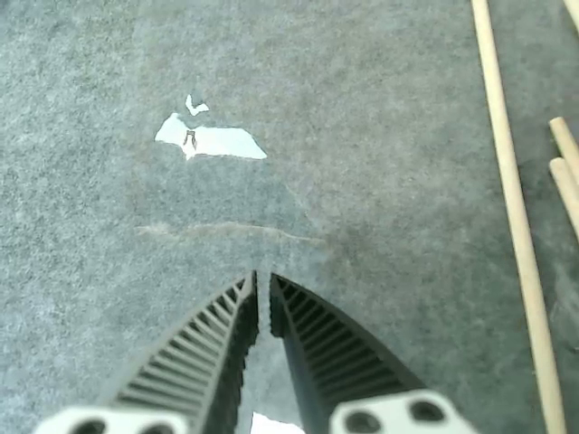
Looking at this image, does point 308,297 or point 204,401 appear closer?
point 204,401

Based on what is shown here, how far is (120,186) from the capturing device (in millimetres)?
205

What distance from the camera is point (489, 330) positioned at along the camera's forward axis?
14.4 cm

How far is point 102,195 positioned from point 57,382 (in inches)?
3.50

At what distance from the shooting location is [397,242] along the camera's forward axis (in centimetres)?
16.0

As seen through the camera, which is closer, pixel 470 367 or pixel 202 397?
pixel 202 397

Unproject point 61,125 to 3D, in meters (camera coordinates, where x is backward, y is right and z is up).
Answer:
(-0.226, -0.125, 0.051)

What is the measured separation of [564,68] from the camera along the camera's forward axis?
0.16m

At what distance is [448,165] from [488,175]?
0.049 ft

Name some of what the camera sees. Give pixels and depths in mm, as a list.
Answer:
- long chopstick (511, 200): 153 mm
- white scuff (209, 139): 197 mm

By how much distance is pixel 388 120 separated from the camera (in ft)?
0.57

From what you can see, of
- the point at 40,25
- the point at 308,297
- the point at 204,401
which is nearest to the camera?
the point at 204,401

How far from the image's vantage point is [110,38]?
0.23 m

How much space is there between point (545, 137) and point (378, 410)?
0.13m

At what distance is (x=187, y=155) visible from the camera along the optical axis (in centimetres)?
19.8

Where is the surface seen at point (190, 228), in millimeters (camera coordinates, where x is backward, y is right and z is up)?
(-188, -45, -5)

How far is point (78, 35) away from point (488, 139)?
230mm

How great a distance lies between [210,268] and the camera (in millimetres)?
180
